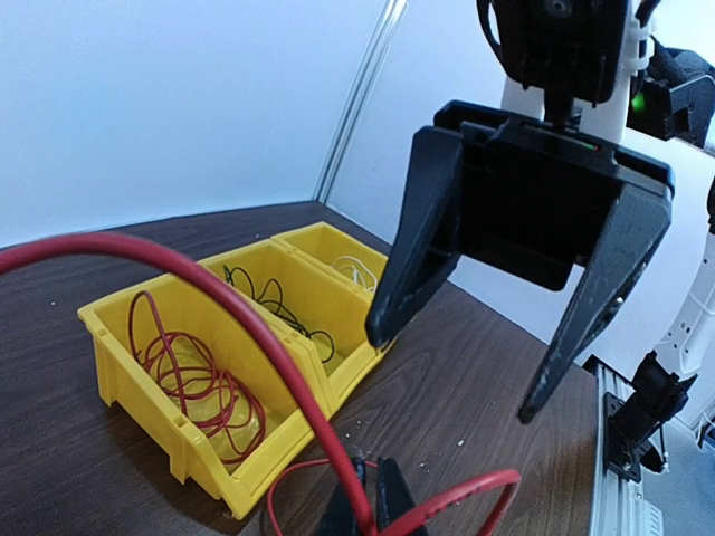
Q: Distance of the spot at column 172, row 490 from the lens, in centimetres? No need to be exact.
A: From where the picture was taken, the spot at column 172, row 490 is about 21 centimetres away.
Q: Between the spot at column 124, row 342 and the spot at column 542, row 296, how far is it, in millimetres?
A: The actual distance between the spot at column 542, row 296 and the spot at column 124, row 342 is close to 659 millimetres.
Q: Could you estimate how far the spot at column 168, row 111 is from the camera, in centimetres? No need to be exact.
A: Seen from the camera, the spot at column 168, row 111 lies at a depth of 46 centimetres.
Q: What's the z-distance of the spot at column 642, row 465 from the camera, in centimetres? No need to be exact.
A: From the lens, the spot at column 642, row 465 is about 40 centimetres away.
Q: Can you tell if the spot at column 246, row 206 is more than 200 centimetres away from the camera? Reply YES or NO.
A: NO
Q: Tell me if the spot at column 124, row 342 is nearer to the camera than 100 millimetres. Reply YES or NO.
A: NO
